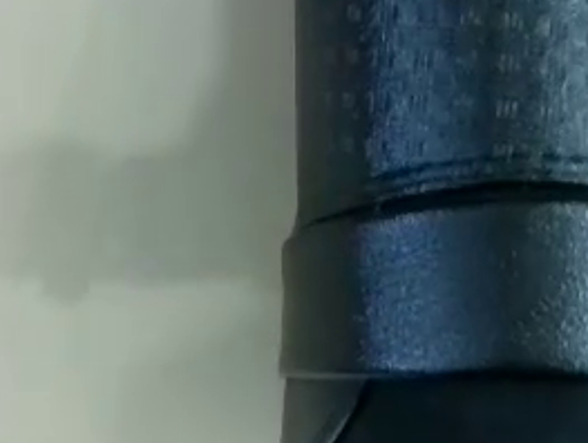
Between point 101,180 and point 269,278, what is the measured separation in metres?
0.05

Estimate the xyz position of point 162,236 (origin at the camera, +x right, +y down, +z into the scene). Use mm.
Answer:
(-31, 3, 190)

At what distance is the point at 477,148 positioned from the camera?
0.338ft

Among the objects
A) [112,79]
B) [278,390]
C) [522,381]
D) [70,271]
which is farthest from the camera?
[278,390]

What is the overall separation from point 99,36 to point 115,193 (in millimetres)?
38

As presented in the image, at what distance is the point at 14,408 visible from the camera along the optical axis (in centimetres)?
21.7

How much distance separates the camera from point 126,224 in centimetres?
18.8

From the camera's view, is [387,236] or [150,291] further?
[150,291]

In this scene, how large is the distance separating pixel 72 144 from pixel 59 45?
2.3 cm

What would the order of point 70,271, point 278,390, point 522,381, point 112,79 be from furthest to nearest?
point 278,390 > point 70,271 > point 112,79 > point 522,381

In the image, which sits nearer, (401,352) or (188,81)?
(401,352)

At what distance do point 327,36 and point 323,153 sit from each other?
17 mm

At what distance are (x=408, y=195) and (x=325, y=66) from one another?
2.6 centimetres

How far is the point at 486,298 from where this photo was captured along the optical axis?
9.8 centimetres

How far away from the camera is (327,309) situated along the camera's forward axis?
111mm

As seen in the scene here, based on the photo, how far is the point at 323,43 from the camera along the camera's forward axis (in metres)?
0.12

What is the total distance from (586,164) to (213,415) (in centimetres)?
14.8

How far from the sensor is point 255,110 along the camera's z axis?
0.18m

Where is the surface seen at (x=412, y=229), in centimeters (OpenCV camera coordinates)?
(1.5, 0.1, 10.4)

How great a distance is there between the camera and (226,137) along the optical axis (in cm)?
17.8

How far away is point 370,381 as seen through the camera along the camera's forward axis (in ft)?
0.34

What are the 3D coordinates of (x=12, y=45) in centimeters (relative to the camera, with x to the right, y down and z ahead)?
(-5.9, -3.8, 16.4)

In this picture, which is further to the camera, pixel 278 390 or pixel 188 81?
pixel 278 390
